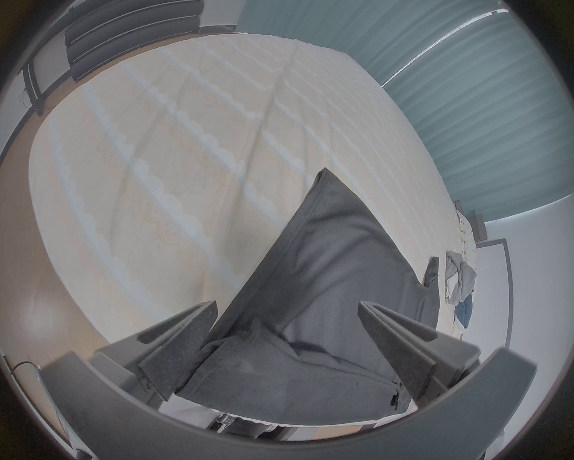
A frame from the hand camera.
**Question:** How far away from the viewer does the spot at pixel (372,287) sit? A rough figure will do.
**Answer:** 21 centimeters

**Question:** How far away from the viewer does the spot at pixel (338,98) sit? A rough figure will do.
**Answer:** 31 centimeters

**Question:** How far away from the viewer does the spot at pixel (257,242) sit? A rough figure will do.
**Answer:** 16 centimeters

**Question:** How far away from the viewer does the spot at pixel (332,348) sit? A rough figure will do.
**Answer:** 16 centimeters

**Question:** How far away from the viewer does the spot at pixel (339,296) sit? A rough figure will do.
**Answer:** 18 centimeters

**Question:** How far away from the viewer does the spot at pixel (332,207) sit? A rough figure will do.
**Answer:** 20 centimeters

